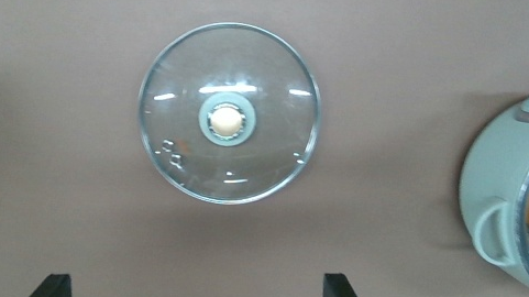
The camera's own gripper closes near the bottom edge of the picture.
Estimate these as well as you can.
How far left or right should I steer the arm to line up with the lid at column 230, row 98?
0.6 in right.
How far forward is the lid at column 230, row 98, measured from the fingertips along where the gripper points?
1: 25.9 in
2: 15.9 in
2
